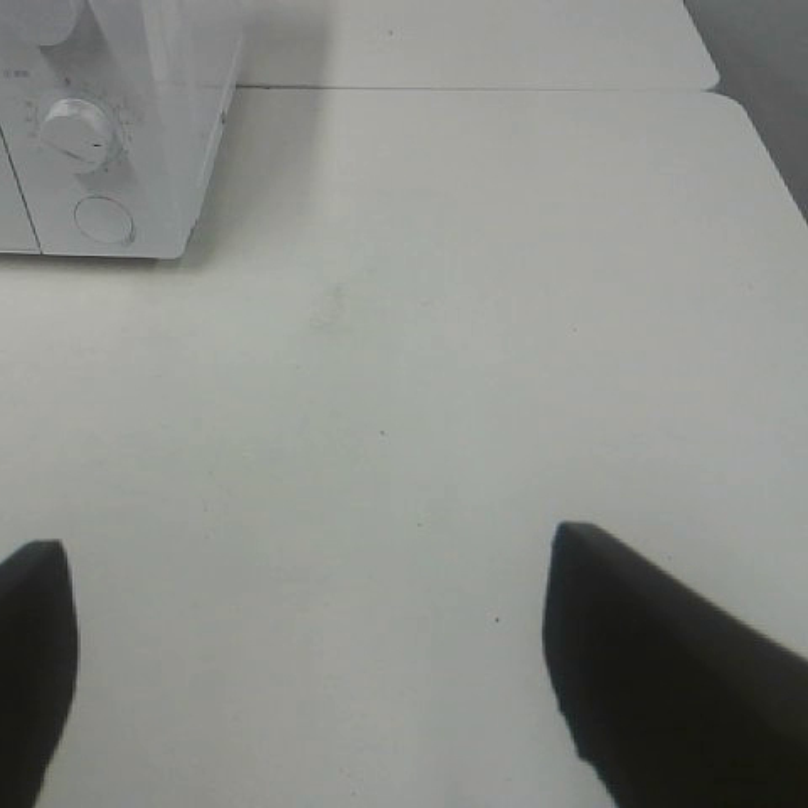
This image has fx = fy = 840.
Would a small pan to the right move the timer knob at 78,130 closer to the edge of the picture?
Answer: Yes.
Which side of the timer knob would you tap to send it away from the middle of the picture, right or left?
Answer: Right.
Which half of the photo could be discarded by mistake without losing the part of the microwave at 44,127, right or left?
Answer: Right.
